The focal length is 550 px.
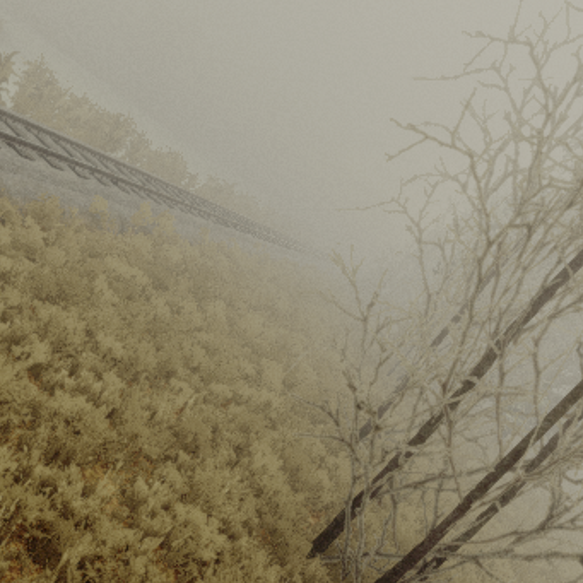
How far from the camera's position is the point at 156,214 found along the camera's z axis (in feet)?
53.0

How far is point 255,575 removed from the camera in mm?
5499

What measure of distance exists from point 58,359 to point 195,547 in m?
3.19

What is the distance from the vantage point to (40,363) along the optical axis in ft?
21.3

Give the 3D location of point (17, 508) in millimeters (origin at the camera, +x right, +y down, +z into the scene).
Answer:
(-2218, 1747, 4363)

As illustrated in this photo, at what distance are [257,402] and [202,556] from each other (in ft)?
14.2

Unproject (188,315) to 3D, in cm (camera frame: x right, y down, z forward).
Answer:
(-209, 47, 1093)

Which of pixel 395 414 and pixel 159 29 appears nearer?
pixel 395 414

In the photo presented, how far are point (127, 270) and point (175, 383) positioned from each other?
9.77 ft

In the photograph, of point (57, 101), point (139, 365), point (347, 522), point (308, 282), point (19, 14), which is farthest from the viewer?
point (19, 14)

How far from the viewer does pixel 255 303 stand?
1642 centimetres

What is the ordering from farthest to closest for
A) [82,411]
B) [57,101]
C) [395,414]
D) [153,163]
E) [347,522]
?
[153,163], [57,101], [395,414], [347,522], [82,411]

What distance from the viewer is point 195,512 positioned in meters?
5.58

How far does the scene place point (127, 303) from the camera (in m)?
9.07

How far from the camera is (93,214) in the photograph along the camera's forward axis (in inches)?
469

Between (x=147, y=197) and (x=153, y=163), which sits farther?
(x=153, y=163)

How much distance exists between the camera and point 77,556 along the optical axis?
175 inches

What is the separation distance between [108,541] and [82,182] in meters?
10.2

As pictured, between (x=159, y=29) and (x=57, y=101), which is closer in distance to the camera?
(x=57, y=101)

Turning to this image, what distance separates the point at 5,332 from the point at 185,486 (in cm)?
280
